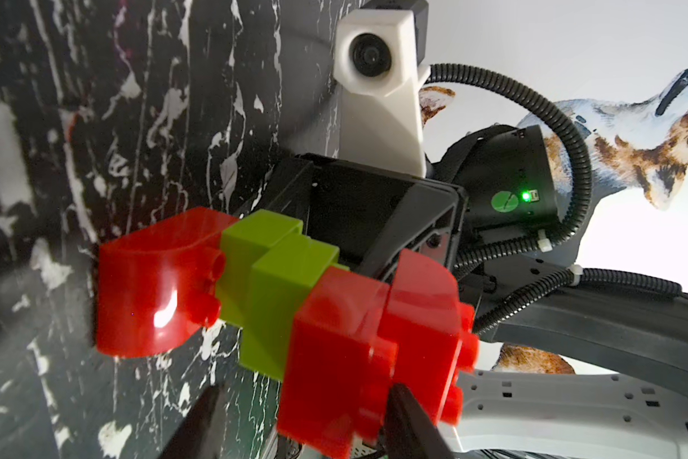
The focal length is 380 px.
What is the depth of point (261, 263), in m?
0.110
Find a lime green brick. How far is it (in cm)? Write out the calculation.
Position in the image: (251, 237)
Edge pixels: (221, 300), (274, 212)
Size in pixels = √((274 − 221)² + (300 − 212)²) = 103 px
Actual size ≈ 3.4 cm
Depth = focal length × actual size ÷ size in pixels = 380 × 3.4 ÷ 103 = 12.5 cm
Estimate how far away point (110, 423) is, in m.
0.121
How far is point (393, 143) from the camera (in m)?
0.190
